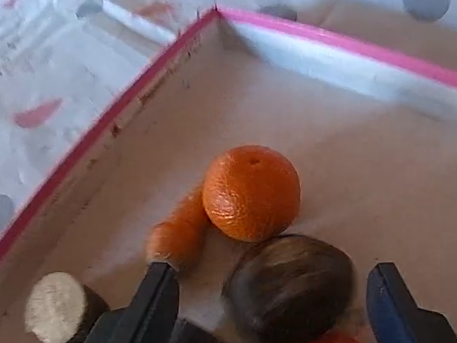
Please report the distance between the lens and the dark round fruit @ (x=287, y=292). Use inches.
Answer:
approximately 5.6 inches
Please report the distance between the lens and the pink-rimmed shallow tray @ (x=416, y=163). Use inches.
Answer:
approximately 7.7 inches
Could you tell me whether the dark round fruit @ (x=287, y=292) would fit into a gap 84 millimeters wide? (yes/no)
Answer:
yes
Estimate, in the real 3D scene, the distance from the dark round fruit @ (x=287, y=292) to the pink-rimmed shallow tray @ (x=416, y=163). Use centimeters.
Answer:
approximately 9.2 centimeters
